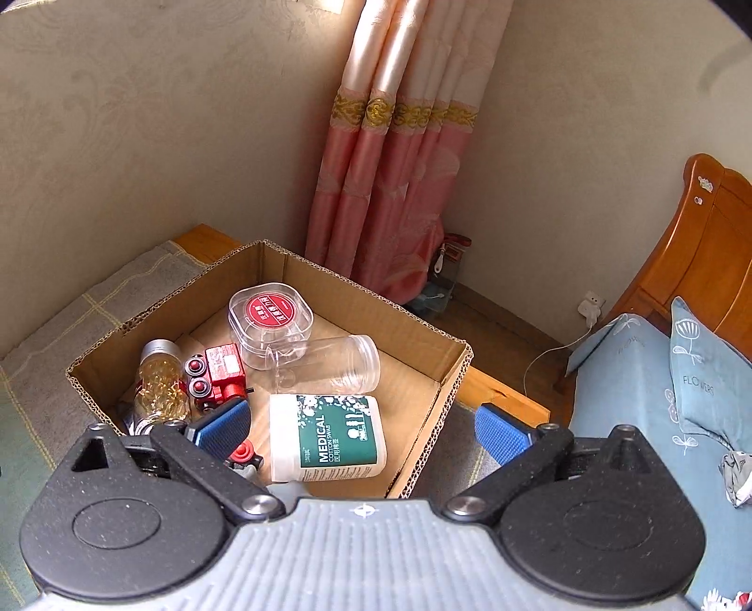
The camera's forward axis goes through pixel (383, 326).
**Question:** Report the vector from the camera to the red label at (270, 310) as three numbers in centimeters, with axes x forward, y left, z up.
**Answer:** (31.7, 8.8, 1.1)

